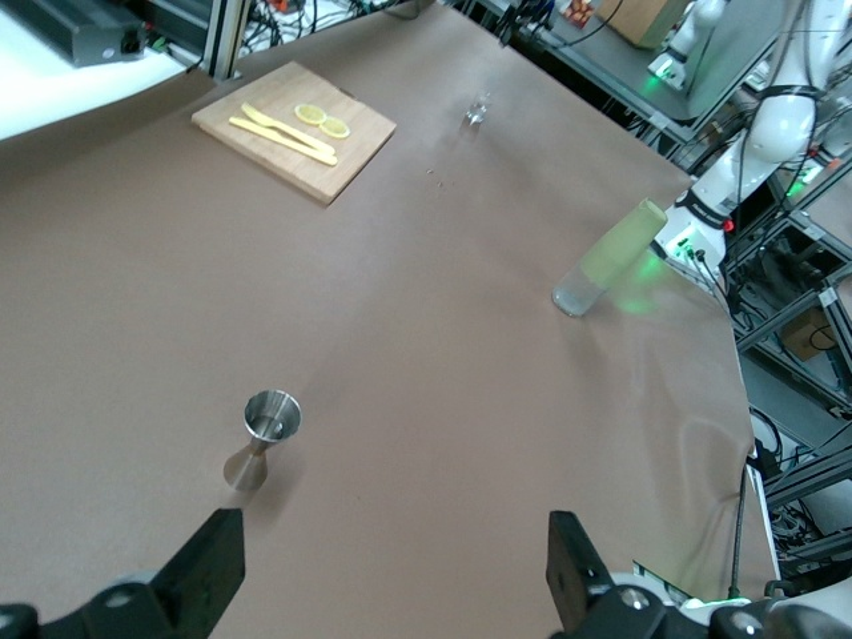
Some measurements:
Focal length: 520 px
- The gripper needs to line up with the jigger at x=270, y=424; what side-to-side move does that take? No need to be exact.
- 127mm to the left
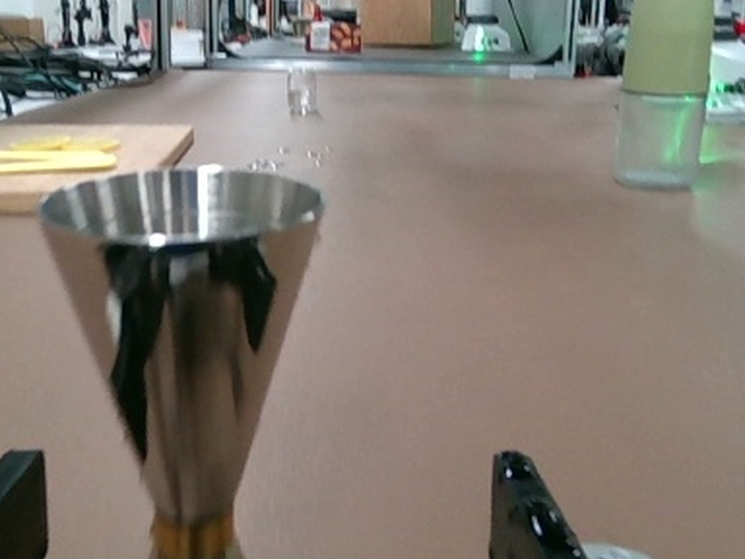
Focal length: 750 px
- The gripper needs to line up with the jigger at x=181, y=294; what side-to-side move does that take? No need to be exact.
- 9mm to the left
